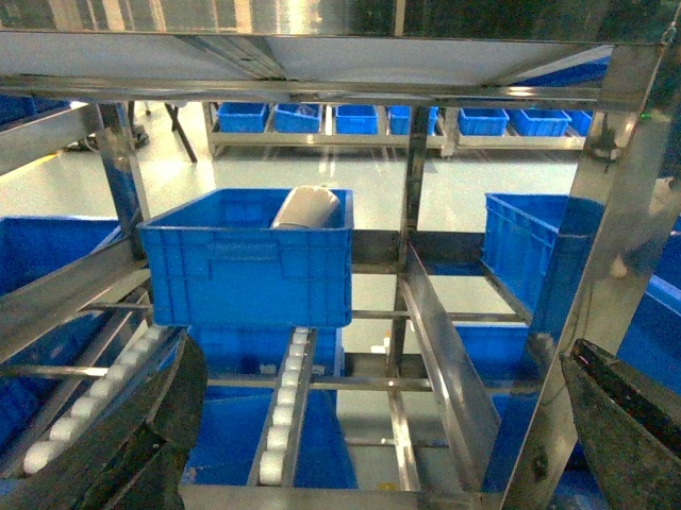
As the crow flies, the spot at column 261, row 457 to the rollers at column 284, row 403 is 88 millimeters.
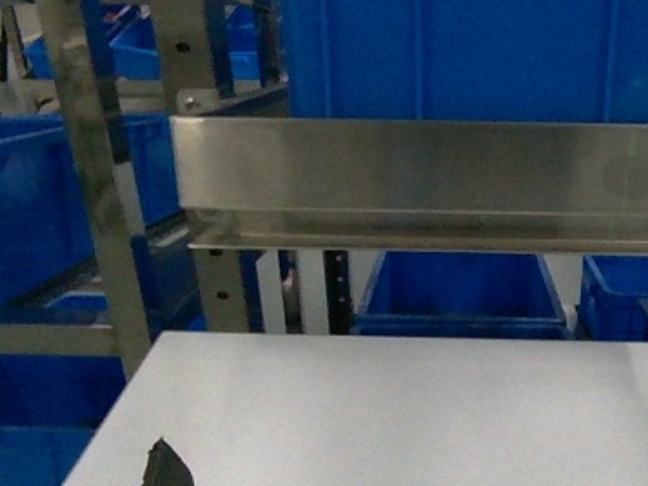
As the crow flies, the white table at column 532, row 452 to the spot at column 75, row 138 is 494 millimeters.
